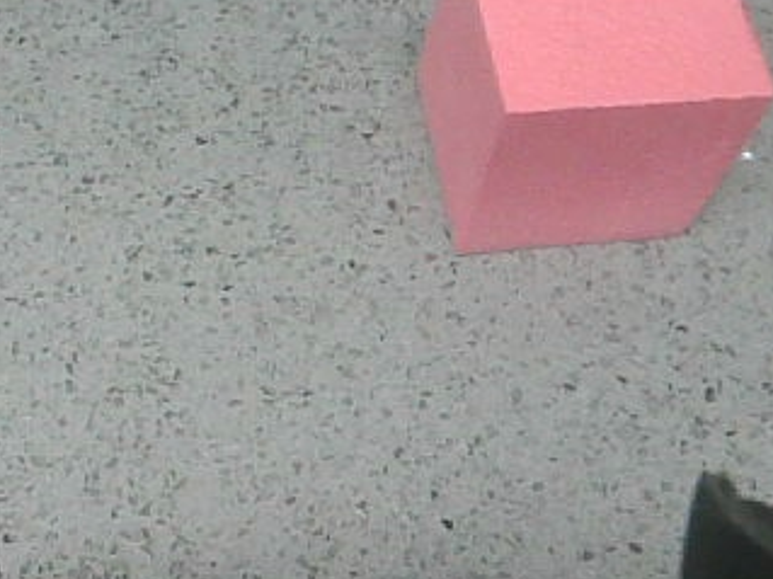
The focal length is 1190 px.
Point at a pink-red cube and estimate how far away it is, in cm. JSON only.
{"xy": [592, 71], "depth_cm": 25.6}
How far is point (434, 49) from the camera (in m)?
0.30
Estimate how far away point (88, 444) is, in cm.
27.2
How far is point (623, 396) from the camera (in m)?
0.28
